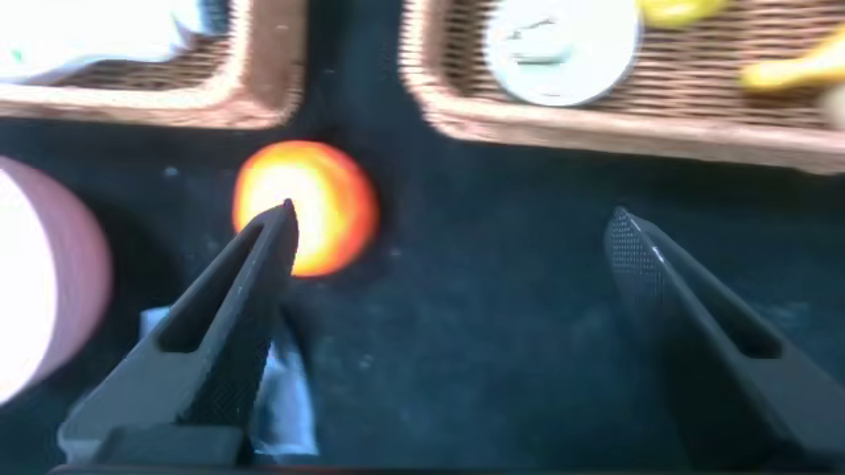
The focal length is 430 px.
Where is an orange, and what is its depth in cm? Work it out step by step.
Position in the image: (300, 170)
Opposite edges: (249, 160), (363, 247)
Apparent size = sqrt((363 - 249)^2 + (247 - 160)^2) = 143 px
True size: about 7.6 cm
Distance = focal length * true size / apparent size = 430 * 7.6 / 143 = 22.9 cm
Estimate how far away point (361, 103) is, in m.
0.262
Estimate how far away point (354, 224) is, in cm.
22.8
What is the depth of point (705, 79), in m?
0.231
